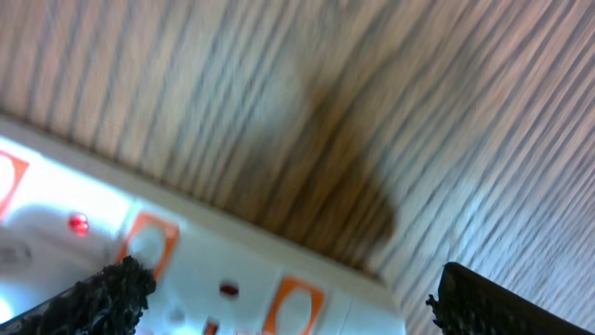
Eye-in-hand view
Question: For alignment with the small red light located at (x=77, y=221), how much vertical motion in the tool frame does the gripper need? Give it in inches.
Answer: 0.5 up

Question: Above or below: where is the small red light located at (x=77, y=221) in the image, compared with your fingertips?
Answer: above

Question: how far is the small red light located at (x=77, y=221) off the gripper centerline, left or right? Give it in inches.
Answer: 2.8 left

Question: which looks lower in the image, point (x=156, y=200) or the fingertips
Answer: the fingertips

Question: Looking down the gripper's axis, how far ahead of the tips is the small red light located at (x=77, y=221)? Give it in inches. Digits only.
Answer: 0.4

